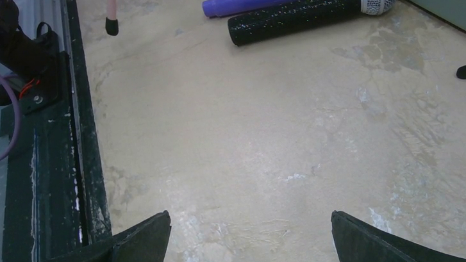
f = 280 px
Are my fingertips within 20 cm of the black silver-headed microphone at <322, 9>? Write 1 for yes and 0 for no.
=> 0
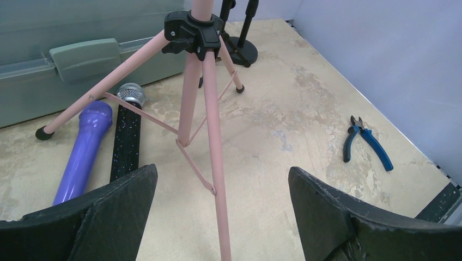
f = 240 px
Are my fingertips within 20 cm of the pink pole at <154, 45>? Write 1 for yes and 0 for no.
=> 1
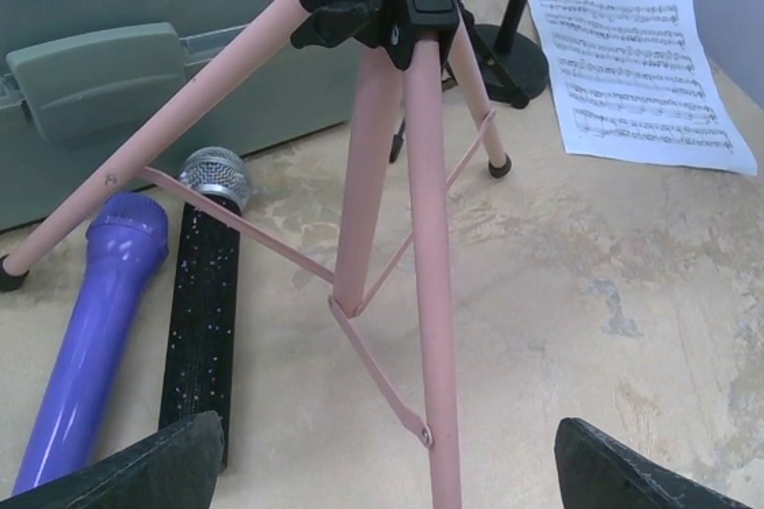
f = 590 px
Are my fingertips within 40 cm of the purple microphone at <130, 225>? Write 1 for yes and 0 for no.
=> 1
